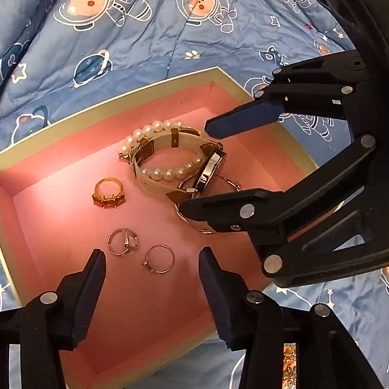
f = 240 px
**Question:** The beige-strap watch located at x=209, y=170 is less than 60 millimeters from camera, true? Answer yes or no.
**Answer:** No

**Question:** The pink-lined box located at x=92, y=119 closer than 340 millimeters to the lens? Answer yes or no.
**Answer:** Yes

**Question:** From where this photo was taken, how far away is the quilt located at x=114, y=48 in mm?
**Answer:** 213 millimeters

